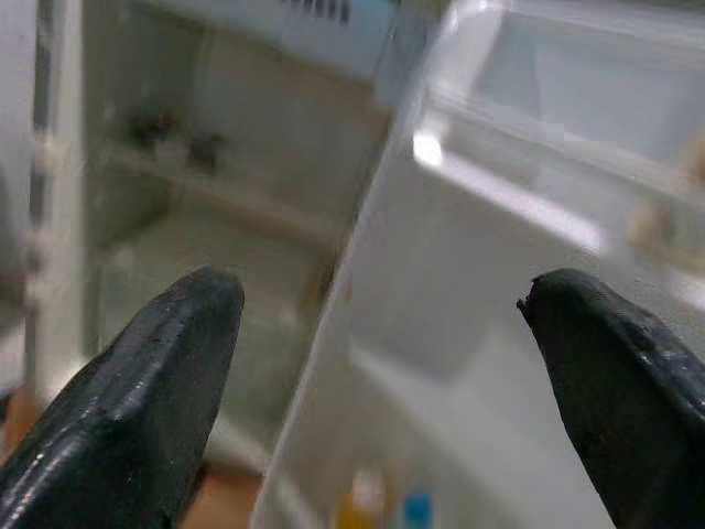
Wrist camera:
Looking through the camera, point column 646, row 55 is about 28.5 centimetres away.
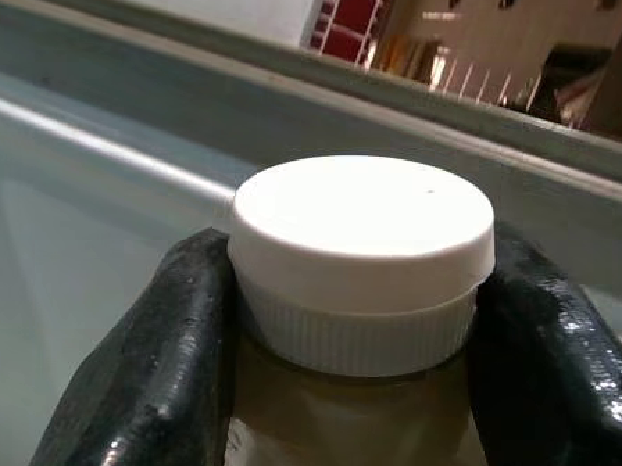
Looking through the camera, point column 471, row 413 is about 8.5 centimetres away.
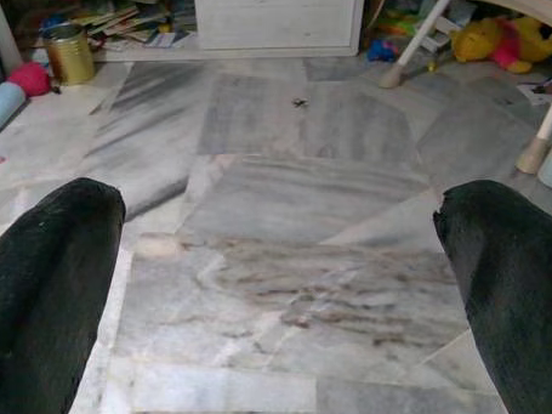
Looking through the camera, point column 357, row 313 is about 95.1 centimetres away.
